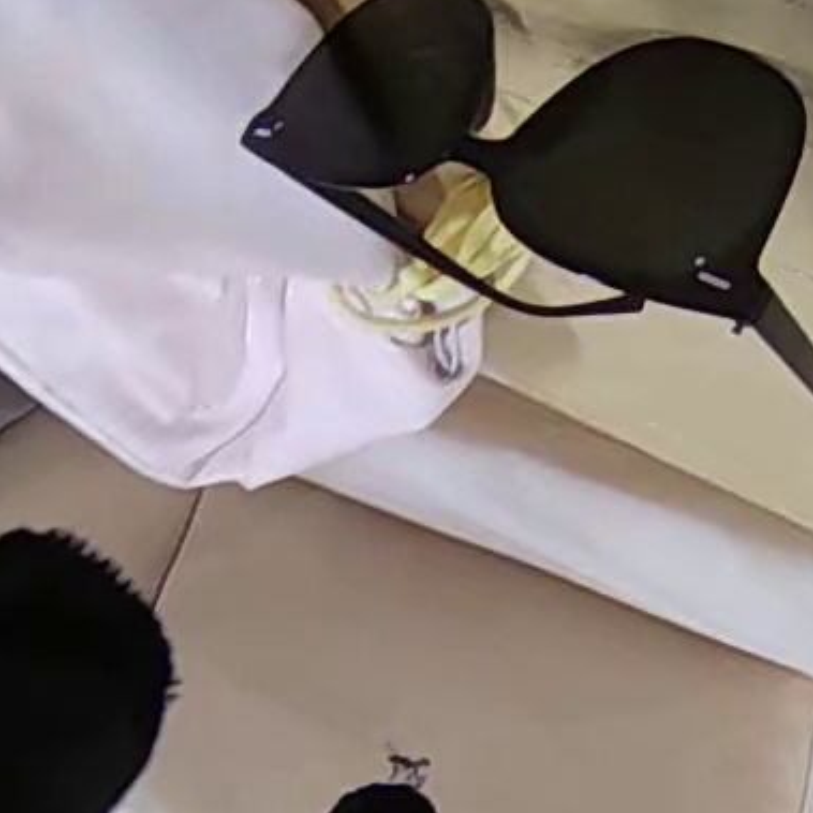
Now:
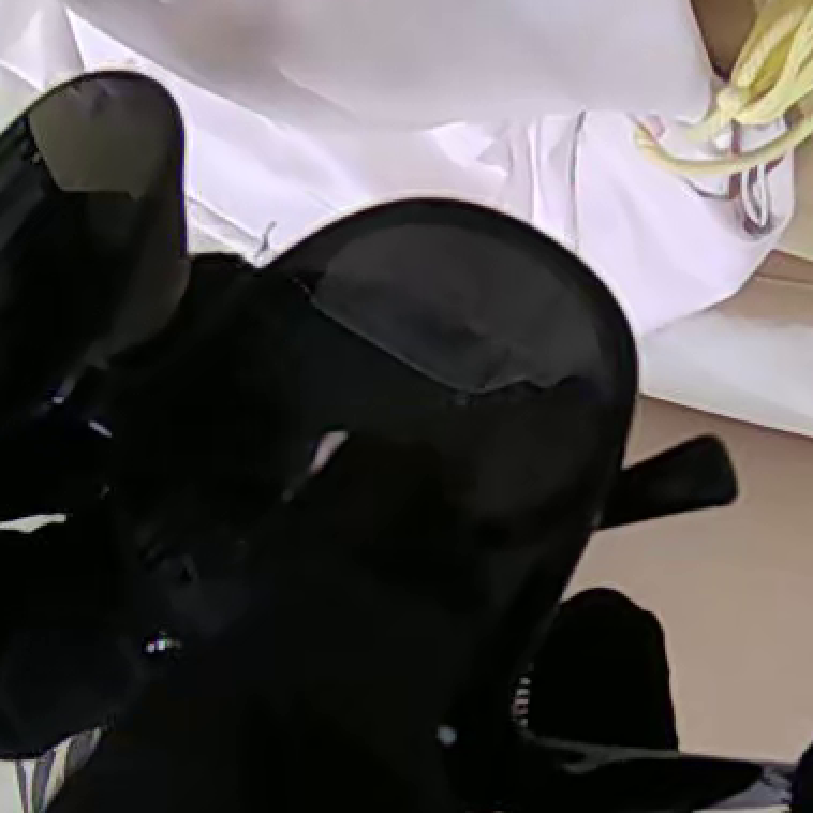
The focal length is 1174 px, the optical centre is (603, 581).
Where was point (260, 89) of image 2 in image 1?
out of view
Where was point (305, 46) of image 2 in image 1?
out of view
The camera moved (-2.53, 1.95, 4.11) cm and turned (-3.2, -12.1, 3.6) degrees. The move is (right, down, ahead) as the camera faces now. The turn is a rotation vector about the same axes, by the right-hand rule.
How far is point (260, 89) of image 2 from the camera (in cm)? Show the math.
Match in image 1: out of view, so can't triangulate
Depth by eye ≈ 28.1 cm
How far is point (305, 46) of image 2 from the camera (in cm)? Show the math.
Match in image 1: out of view, so can't triangulate
Depth by eye ≈ 27.3 cm
